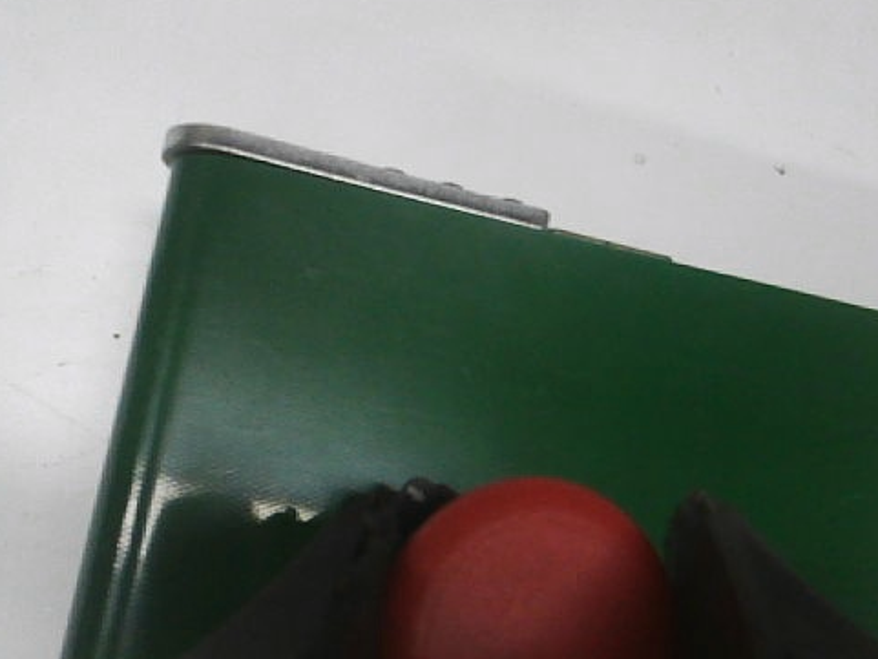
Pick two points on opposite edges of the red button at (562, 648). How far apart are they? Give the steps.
Real size ≈ 3.6 cm
Endpoints: (382, 648), (668, 648)
Size in the image = 668 - 382 = 286 px
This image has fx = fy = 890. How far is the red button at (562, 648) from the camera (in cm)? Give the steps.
Distance = focal length * real size / size in the image = 890 * 3.6 / 286 = 11.2 cm
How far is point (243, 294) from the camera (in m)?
0.18
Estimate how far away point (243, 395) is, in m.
0.17
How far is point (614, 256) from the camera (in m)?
0.21
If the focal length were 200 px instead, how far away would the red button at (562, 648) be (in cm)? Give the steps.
Distance = focal length * real size / size in the image = 200 * 3.6 / 286 = 2.5 cm
